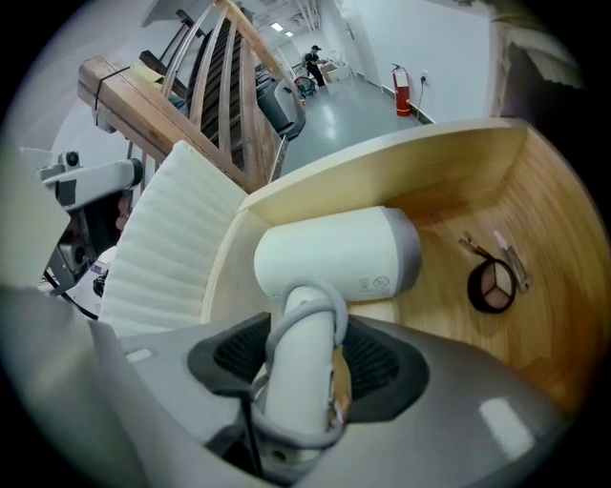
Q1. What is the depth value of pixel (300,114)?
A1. approximately 152.1 cm

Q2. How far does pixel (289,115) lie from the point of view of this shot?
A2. approximately 135.8 cm

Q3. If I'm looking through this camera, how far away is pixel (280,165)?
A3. approximately 133.6 cm

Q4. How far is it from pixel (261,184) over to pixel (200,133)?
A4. approximately 61.2 cm

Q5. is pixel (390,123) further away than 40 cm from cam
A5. yes

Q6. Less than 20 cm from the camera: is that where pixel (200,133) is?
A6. no

